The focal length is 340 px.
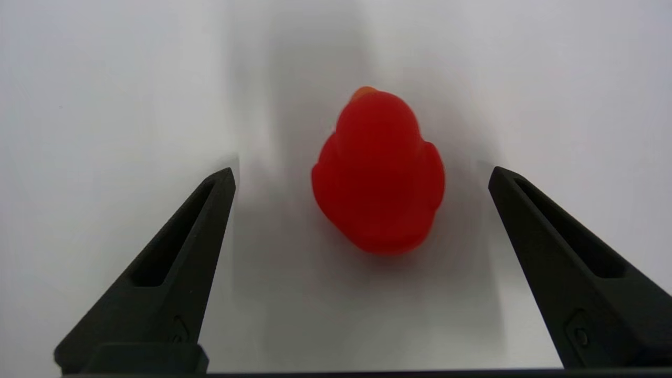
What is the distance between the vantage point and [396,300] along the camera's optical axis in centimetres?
12.4

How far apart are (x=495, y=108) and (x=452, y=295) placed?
8.0 cm

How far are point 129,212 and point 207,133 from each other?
44 mm

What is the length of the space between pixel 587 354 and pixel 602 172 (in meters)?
0.09

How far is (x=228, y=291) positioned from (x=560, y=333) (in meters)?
0.11

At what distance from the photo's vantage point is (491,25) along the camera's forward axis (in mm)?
155

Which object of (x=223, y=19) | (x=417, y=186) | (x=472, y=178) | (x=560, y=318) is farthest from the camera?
(x=223, y=19)

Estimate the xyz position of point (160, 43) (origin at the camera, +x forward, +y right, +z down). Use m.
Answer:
(0.154, -0.082, -0.069)

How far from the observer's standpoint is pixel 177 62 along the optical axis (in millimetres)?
151

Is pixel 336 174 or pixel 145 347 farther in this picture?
pixel 336 174

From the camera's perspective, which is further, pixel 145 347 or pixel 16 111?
pixel 16 111

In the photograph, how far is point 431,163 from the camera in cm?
11.2

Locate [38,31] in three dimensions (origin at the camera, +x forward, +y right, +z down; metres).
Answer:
(0.156, -0.140, -0.075)

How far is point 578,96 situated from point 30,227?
232 millimetres

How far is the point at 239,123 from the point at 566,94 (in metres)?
0.14

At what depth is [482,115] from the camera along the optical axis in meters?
0.14

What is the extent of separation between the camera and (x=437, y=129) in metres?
0.14

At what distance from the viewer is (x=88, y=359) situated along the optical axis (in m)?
0.06

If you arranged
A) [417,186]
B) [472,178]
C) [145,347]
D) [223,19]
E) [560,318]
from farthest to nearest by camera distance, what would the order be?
[223,19] > [472,178] > [417,186] > [560,318] > [145,347]

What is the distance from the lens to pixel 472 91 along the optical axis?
146 millimetres

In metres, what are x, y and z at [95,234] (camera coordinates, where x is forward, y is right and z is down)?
(0.132, -0.096, 0.016)

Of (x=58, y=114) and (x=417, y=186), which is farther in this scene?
(x=58, y=114)

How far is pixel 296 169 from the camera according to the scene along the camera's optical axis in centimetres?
13.8
